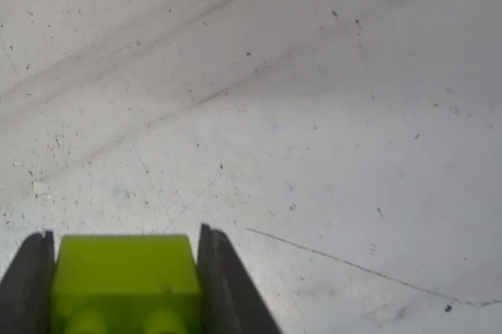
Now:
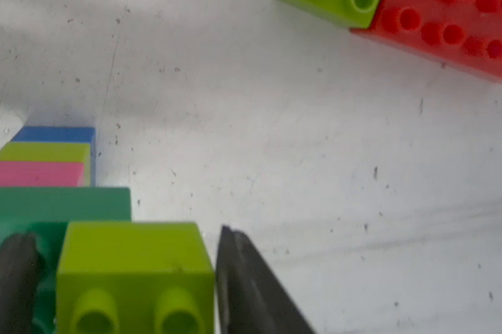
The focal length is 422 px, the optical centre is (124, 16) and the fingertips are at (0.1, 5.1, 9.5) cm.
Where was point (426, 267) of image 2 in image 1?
[263, 10]
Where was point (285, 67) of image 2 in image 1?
out of view
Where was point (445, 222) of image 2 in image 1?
out of view
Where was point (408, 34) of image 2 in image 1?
out of view
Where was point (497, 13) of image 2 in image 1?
out of view
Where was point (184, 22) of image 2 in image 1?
out of view
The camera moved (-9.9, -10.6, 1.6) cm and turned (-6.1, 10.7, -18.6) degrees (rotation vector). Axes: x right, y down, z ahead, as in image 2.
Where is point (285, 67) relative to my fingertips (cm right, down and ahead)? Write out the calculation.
Same point in image 1: out of view, so can't triangulate
Estimated depth ~ 17.8 cm
Right of the camera ~ 6.8 cm
Down from the camera ~ 2.0 cm
Offset = (right, down, depth) - fingertips = (6.8, 2.0, 17.8) - (0.1, 5.1, 9.5) = (6.7, -3.1, 8.3) cm
Would the fingertips close on that exact spot? no
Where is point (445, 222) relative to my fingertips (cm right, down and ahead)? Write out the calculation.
Same point in image 1: out of view, so can't triangulate
Estimated depth ~ 17.5 cm
Right of the camera ~ 13.4 cm
Down from the camera ~ 8.0 cm
Offset = (right, down, depth) - fingertips = (13.4, 8.0, 17.5) - (0.1, 5.1, 9.5) = (13.3, 2.9, 8.0) cm
Would the fingertips close on that exact spot? no
